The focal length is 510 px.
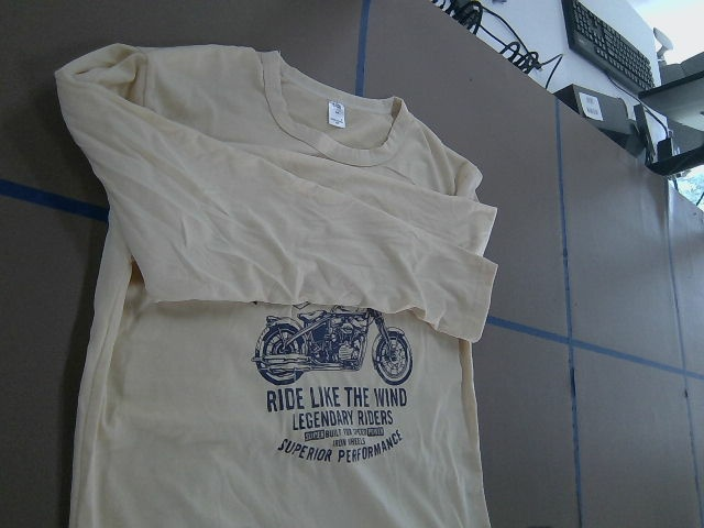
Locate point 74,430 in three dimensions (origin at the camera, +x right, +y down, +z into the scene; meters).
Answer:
(-0.174, 0.102, 0.319)

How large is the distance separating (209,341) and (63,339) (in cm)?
9.7

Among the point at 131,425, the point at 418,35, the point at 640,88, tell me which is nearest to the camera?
the point at 131,425

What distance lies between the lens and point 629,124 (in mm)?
1187

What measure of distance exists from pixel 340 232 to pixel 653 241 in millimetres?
773

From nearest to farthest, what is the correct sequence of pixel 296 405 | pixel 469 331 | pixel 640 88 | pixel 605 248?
pixel 296 405 → pixel 469 331 → pixel 605 248 → pixel 640 88

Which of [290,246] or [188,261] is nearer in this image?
[188,261]

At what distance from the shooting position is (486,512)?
0.532 meters

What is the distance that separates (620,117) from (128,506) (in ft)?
3.799

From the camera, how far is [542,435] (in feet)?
2.065

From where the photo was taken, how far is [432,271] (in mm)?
538

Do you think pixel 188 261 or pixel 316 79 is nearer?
pixel 188 261

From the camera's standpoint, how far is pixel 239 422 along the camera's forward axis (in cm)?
38.5

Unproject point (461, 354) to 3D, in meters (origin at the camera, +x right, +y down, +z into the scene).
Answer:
(0.118, 0.096, 0.557)

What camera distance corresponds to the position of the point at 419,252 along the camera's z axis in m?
0.534

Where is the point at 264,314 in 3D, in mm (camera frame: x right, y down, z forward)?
(-72, 39, 419)

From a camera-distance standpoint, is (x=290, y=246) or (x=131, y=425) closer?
(x=131, y=425)

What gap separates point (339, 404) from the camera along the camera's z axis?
446 millimetres

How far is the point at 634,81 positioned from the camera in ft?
4.342

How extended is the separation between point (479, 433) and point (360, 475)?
0.173 m

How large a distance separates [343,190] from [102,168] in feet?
0.726

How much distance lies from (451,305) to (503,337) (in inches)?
4.59

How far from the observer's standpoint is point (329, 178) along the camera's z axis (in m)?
0.490
